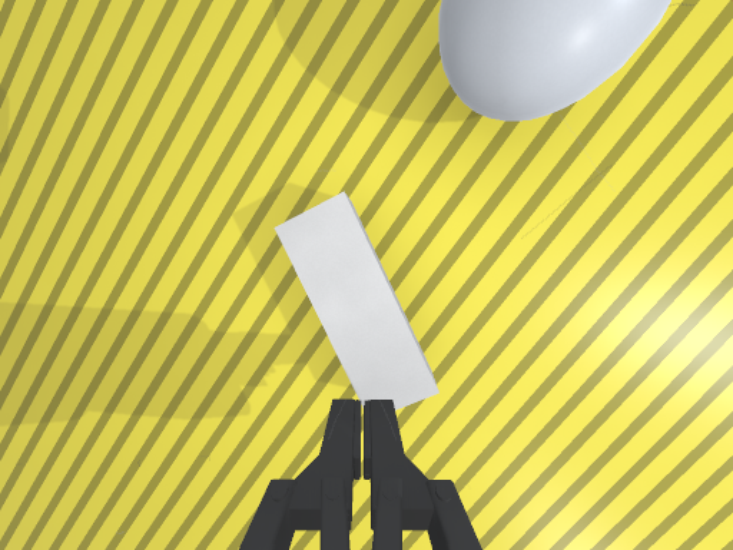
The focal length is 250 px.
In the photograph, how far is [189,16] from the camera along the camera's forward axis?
0.420 ft

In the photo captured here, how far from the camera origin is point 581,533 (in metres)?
0.138

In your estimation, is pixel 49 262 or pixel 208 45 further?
pixel 49 262

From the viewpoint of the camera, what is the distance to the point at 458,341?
0.133m

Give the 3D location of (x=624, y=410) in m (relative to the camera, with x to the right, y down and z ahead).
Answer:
(0.131, 0.069, 0.129)

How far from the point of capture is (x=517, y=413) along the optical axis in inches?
5.28

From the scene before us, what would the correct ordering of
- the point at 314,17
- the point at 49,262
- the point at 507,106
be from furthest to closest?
the point at 49,262
the point at 314,17
the point at 507,106

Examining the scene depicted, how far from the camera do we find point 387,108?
4.90 inches

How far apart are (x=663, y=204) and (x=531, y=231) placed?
0.059m

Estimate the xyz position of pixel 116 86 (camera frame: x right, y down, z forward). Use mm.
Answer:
(-132, -100, 135)

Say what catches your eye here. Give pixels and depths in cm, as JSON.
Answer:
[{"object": "ball", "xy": [537, 50], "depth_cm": 7.1}, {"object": "block", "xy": [357, 304], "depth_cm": 11.2}]

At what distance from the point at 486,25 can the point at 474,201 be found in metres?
0.066

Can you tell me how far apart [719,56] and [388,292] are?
0.177 m

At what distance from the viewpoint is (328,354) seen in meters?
0.140

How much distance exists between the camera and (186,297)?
143mm

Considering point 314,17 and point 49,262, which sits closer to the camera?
point 314,17

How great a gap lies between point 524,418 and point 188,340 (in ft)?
0.623

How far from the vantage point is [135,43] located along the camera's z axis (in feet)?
0.432
